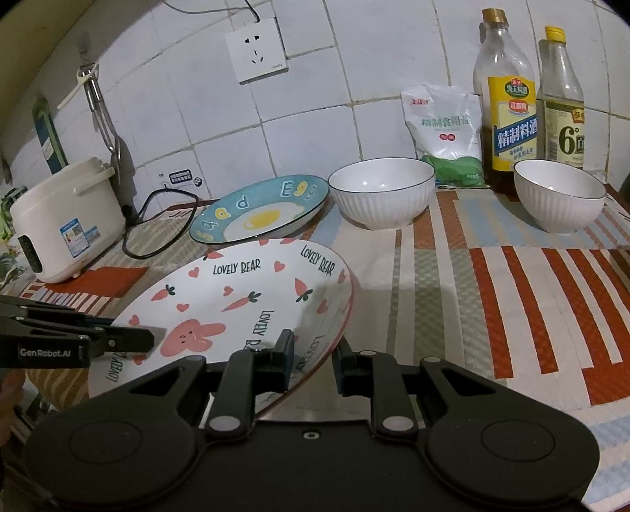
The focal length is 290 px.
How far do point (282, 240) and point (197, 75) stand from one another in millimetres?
396

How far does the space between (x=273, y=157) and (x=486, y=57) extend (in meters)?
0.374

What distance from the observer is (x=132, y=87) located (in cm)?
42.5

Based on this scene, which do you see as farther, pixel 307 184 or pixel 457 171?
pixel 307 184

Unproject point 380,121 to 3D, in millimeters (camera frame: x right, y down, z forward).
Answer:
(104, -225, 387)

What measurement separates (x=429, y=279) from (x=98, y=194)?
2.039 ft

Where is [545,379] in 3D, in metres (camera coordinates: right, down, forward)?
(0.147, 0.066, 0.132)

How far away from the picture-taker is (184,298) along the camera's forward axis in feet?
0.770

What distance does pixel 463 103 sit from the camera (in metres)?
0.314

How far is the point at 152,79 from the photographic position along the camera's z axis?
41.0cm

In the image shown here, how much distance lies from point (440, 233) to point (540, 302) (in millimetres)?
134

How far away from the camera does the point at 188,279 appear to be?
243mm

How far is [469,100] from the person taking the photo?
1.008 feet

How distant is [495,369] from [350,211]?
20.5cm

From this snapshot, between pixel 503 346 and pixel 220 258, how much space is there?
0.235 m

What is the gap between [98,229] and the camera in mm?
487

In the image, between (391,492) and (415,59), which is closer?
(391,492)

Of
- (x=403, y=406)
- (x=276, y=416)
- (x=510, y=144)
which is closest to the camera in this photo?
(x=403, y=406)

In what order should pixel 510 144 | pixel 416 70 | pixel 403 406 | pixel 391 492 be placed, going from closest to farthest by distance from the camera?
pixel 391 492 → pixel 403 406 → pixel 510 144 → pixel 416 70

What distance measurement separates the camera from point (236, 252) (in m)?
0.249

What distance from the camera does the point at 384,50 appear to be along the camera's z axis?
0.315 m

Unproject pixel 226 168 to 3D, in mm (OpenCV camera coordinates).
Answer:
(-156, -193, 504)

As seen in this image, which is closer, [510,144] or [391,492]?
[391,492]
